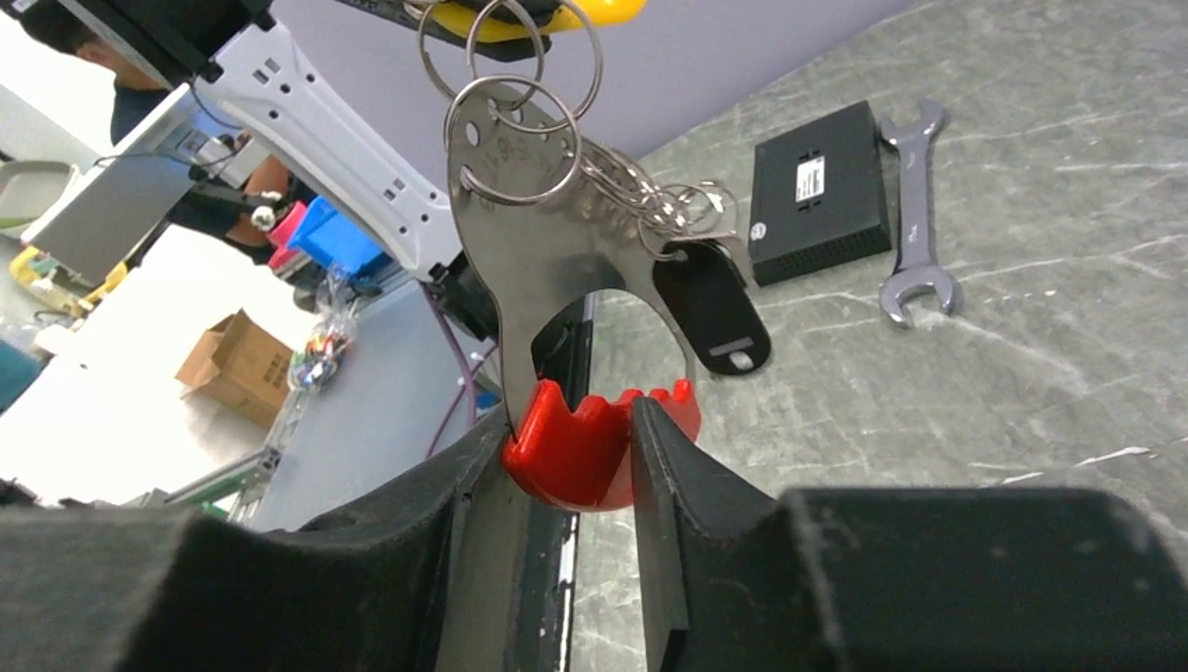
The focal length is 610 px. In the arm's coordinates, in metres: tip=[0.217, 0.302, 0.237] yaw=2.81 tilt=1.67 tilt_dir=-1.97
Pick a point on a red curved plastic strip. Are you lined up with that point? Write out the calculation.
Red curved plastic strip: at (589, 452)
Spot straight below the gripper: below the image
Offset right in the image ≈ 0.006 m
Offset up in the image ≈ -0.018 m, after correcting for the viewing angle (in raw pixels, the point is above the landing spot)
Image right, in the arm's axes = (cos(yaw), sin(yaw)) = (cos(2.81), sin(2.81)) = (-0.946, 0.326)
Image up, in the arm's axes = (-sin(yaw), cos(yaw)) = (-0.326, -0.946)
Move = offset right × image right + offset up × image up = 0.006 × (-0.946, 0.326) + (-0.018) × (-0.326, -0.946) = (0.000, 0.019) m
New position = tip + move = (0.217, 0.302) + (0.000, 0.019) = (0.217, 0.321) m
Length of the move = √(0.000² + 0.019²) = 0.019 m
Lined up (within 0.02 m)? 0.019 < 0.02, so yes
